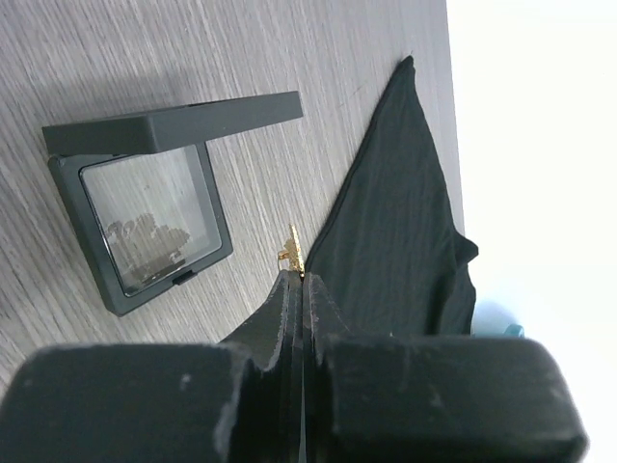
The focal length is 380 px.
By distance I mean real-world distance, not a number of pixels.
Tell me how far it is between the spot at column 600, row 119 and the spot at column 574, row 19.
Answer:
128 mm.
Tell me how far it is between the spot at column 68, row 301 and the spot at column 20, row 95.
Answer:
78 mm.
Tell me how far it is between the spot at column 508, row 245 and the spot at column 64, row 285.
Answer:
653 mm.
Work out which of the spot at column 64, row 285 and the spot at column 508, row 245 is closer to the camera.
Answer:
The spot at column 64, row 285.
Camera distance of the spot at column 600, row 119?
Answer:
485 mm.
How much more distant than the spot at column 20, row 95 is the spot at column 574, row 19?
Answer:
321 mm.
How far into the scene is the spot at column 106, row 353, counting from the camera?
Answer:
33 mm.
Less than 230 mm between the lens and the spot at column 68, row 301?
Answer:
Yes.
